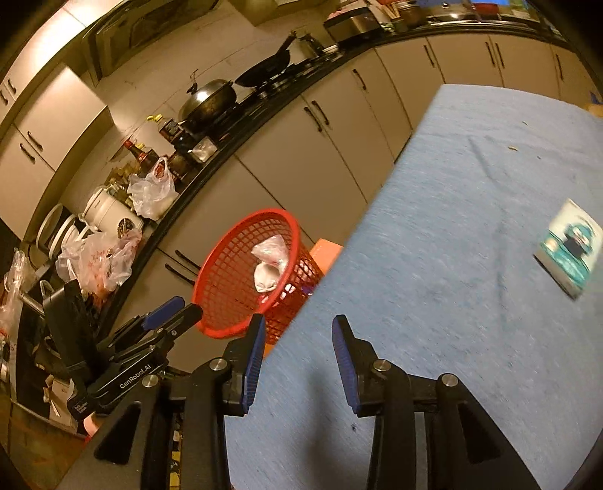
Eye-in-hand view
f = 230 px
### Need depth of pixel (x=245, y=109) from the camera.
Looks like 876 mm.

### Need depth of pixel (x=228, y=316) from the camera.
Looks like 372 mm.

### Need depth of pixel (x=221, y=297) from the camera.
Looks like 385 mm.

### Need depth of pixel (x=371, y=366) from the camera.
Looks like 73 mm.

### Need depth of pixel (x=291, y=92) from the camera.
Looks like 731 mm.

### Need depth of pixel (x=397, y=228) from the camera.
Looks like 207 mm.

